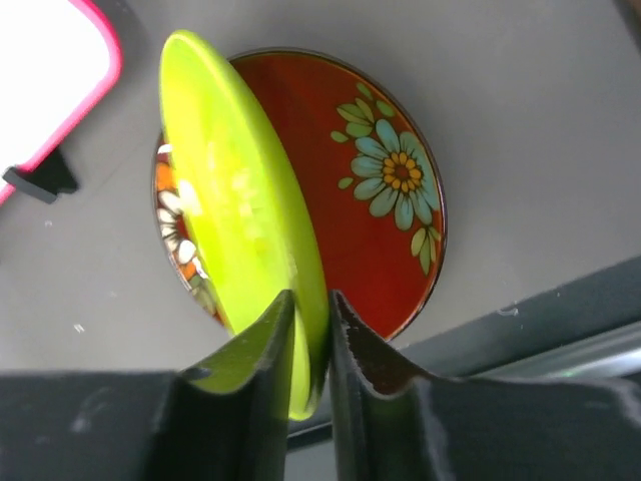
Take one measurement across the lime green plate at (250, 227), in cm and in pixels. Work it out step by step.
Real size ≈ 13.6 cm
Edges: (178, 31), (316, 404)
Size in the image = √((316 − 178)² + (404 − 31)²) = 398 px
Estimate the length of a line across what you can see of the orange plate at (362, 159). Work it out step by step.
Real size ≈ 12.2 cm
Edges: (308, 52), (418, 311)
Size in the image = √((418 − 308)² + (311 − 52)²) = 281 px
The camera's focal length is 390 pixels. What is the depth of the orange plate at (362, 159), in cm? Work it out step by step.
Depth = focal length × real size ÷ size in the image = 390 × 12.2 ÷ 281 = 16.9 cm
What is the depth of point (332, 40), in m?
0.174
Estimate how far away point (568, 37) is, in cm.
14.4
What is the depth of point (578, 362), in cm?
18.3
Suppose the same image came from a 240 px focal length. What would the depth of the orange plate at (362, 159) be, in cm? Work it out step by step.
Depth = focal length × real size ÷ size in the image = 240 × 12.2 ÷ 281 = 10.4 cm
